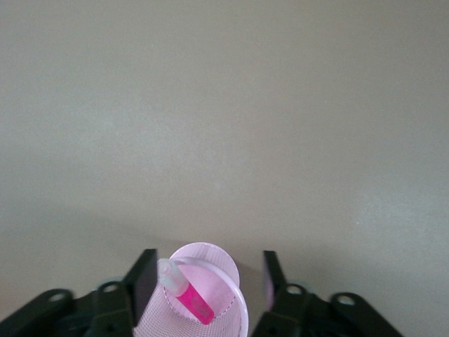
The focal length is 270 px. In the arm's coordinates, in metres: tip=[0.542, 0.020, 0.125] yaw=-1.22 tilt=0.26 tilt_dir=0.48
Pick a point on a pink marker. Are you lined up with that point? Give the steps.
Pink marker: pixel (170, 276)
Where the gripper would land: (213, 266)
Error right in the picture ≈ -0.028 m
Error up in the picture ≈ -0.005 m
Picture right, in the arm's axes = (cos(yaw), sin(yaw)) = (cos(-1.22), sin(-1.22)) = (0.344, -0.939)
Picture up, in the arm's axes = (-sin(yaw), cos(yaw)) = (0.939, 0.344)
Move = error right × picture right + error up × picture up = -0.028 × (0.344, -0.939) + (-0.005) × (0.939, 0.344) = (-0.014, 0.025) m
Target = tip + move = (0.542, 0.020) + (-0.014, 0.025) = (0.528, 0.045) m
Length of the move = √((-0.014)² + 0.025²) = 0.029 m
Lined up (within 0.02 m)? 0.029 ≥ 0.02, so no
